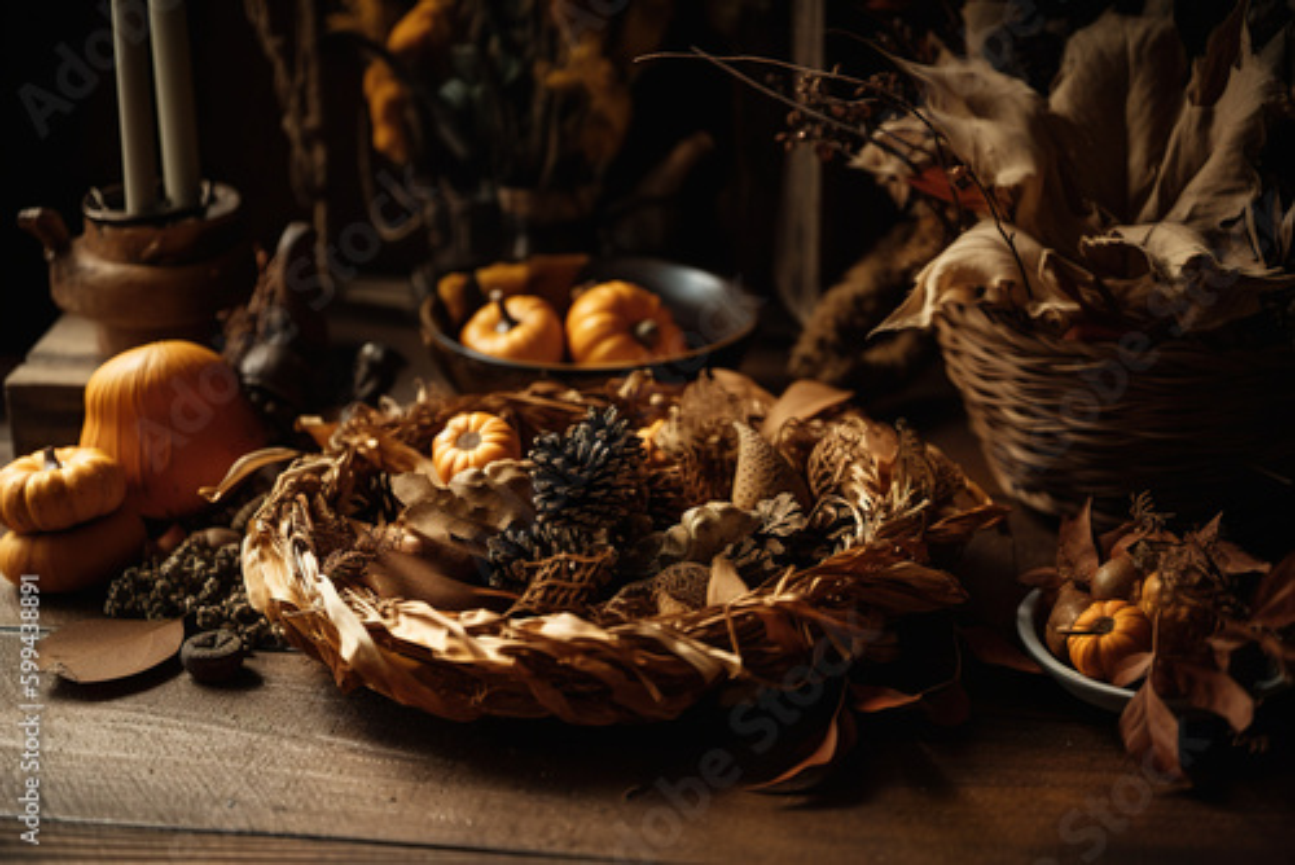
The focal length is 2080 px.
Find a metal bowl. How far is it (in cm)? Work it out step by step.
Location: (669, 280)
Edge pixels: (433, 358), (757, 306)
Size in the image = √((757 - 433)² + (358 - 306)²) = 328 px
Real size ≈ 21.2 cm
Distance = focal length · real size / size in the image = 2080 · 21.2 / 328 = 134.4 cm
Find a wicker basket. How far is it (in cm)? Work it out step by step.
Location: (571, 638)
Edge pixels: (249, 596), (959, 602)
Size in the image = √((959 - 249)² + (602 - 596)²) = 710 px
Real size ≈ 33.5 cm
Distance = focal length · real size / size in the image = 2080 · 33.5 / 710 = 98.1 cm
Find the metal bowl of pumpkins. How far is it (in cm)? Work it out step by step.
Location: (584, 322)
Edge pixels: (420, 327), (754, 317)
Size in the image = √((754 - 420)² + (327 - 317)²) = 334 px
Real size ≈ 21.3 cm
Distance = focal length · real size / size in the image = 2080 · 21.3 / 334 = 132.6 cm
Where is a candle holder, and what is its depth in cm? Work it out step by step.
Location: (148, 265)
Edge pixels: (50, 265), (255, 268)
Size in the image = √((255 - 50)² + (268 - 265)²) = 205 px
Real size ≈ 12.1 cm
Distance = focal length · real size / size in the image = 2080 · 12.1 / 205 = 122.8 cm
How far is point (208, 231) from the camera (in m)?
1.234
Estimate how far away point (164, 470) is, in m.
1.183
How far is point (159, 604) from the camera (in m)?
1.094
